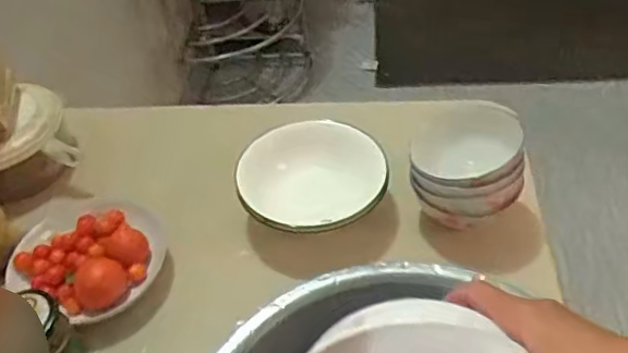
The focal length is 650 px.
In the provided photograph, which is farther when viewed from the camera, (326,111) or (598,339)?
(326,111)

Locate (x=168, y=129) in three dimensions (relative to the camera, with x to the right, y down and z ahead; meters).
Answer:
(-0.213, -0.069, 0.948)

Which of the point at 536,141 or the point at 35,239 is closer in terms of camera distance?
the point at 35,239

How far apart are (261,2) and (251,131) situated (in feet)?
2.926

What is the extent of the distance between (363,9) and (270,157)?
1.425m

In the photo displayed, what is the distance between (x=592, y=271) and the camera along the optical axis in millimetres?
1335

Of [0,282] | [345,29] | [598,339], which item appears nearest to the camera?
[598,339]

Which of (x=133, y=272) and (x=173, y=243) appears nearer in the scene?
(x=133, y=272)

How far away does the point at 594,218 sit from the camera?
1433 mm

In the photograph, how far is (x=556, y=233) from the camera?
4.584 ft

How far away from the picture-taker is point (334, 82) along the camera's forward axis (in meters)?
1.765

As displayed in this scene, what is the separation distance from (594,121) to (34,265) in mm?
1387

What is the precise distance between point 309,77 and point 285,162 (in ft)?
3.753

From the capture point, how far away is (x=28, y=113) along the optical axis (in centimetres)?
79.9

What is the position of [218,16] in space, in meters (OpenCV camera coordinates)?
(-0.264, -0.442, 1.795)

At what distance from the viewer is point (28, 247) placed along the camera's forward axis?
28.17 inches

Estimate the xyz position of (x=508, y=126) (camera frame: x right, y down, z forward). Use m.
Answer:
(0.214, -0.055, 0.713)

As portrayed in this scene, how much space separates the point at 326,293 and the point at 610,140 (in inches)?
48.90

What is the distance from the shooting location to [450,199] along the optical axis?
67.8 centimetres

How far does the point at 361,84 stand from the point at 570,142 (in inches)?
22.30

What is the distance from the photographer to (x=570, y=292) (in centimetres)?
129.1

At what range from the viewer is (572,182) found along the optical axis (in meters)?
1.491

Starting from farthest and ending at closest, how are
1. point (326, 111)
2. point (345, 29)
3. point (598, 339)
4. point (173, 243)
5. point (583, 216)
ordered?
point (345, 29)
point (583, 216)
point (326, 111)
point (173, 243)
point (598, 339)
